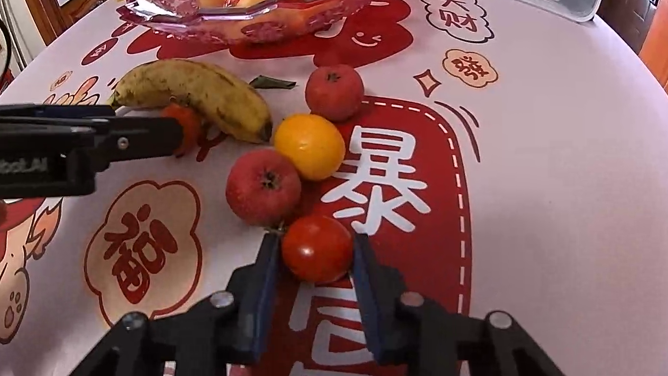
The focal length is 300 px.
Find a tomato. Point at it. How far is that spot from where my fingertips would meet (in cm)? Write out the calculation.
Where the fingertips would meet: pixel (317, 246), depth ≈ 12.9 cm
Tomato: pixel (317, 249), depth ≈ 10.6 cm
Forward = object depth - fingertip depth = 10.6 - 12.9 = -2.3 cm
Right of the fingertips ≈ 0.0 cm
Down from the fingertips ≈ -0.5 cm
Straight-line distance = √(forward² + right² + down²) = √((-2.3)² + 0.0² + (-0.5)²) = 2.4 cm
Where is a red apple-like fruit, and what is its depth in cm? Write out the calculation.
Pixel: (263, 192)
Edges: (231, 166), (295, 209)
Size in the image = √((295 - 231)² + (209 - 166)²) = 77 px
True size ≈ 3.4 cm
Depth = focal length × true size / size in the image = 300 × 3.4 / 77 = 13.2 cm
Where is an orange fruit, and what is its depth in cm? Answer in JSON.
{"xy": [309, 146], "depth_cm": 13.8}
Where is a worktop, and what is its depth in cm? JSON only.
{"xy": [559, 170], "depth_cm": 14.8}
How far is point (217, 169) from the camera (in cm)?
16.6
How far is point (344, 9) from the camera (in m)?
0.19
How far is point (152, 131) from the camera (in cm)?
11.9
